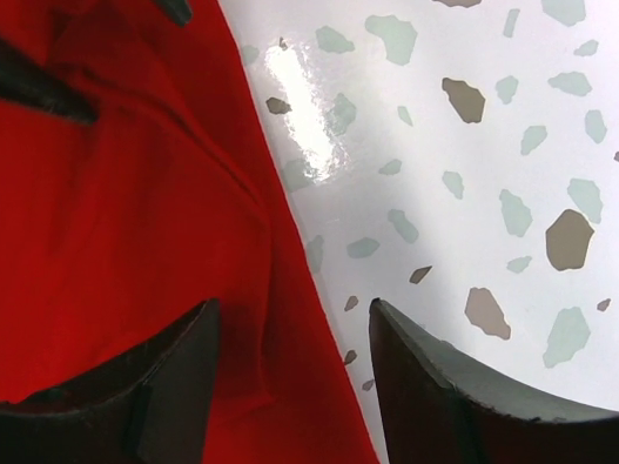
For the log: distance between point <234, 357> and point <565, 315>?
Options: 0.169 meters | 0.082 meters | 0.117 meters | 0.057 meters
0.117 meters
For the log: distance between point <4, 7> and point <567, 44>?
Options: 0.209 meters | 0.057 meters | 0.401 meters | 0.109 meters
0.209 meters
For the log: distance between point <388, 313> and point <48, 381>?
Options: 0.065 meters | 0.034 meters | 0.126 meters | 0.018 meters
0.126 meters
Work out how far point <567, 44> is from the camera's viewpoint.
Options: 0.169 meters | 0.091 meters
0.169 meters
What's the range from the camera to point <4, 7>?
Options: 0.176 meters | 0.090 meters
0.176 meters
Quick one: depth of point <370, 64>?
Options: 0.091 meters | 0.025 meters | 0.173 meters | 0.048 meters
0.173 meters
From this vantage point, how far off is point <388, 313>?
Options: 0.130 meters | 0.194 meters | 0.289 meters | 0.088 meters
0.130 meters
